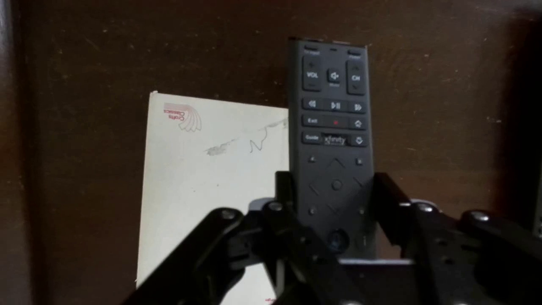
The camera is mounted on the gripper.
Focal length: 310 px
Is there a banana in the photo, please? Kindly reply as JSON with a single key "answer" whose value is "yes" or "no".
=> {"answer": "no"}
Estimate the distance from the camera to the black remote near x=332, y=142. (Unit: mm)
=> 161mm
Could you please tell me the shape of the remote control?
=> A long, narrow rectangle
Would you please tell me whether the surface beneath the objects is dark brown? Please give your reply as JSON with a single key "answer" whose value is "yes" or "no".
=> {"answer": "yes"}
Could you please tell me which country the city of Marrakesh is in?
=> Marrakesh is in Morocco.
